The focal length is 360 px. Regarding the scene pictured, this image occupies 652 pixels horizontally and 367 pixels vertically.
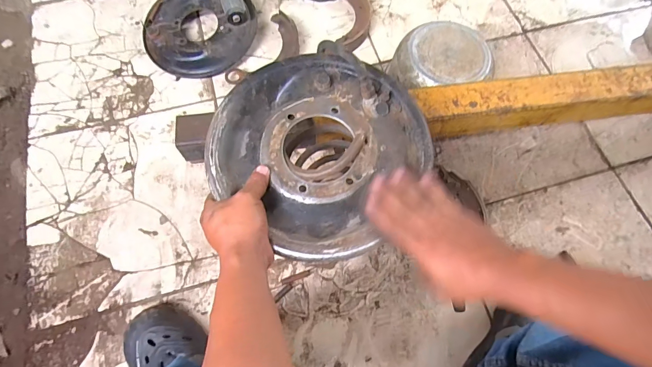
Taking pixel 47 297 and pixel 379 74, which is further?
pixel 47 297

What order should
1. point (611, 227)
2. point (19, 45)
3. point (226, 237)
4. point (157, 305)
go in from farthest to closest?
point (19, 45), point (611, 227), point (157, 305), point (226, 237)

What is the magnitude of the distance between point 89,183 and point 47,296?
223 mm

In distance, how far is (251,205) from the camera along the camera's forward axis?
1.220 feet

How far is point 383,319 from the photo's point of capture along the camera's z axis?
0.651 metres

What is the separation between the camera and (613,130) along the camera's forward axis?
818 millimetres

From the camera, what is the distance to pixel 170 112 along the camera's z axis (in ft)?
2.621

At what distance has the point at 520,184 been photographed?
763 mm

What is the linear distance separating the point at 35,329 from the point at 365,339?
58.6cm

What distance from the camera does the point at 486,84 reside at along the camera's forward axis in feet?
2.126

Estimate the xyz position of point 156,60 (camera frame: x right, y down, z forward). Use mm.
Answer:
(-396, -287, 830)

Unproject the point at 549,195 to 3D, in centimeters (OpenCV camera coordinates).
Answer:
(47.7, 2.5, 75.9)

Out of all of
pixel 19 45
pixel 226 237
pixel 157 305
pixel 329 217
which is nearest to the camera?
pixel 226 237

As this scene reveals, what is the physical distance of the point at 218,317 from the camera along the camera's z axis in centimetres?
28.9

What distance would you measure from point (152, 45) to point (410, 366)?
2.855 feet

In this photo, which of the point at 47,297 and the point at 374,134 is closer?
the point at 374,134

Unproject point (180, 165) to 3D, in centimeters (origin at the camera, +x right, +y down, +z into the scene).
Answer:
(-30.7, -3.8, 74.9)

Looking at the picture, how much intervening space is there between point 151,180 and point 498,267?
26.04 inches

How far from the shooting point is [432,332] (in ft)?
2.115

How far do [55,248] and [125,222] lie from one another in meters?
0.134

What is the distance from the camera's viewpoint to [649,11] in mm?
959

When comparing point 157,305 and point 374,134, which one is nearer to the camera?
point 374,134

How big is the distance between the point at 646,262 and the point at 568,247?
0.157m
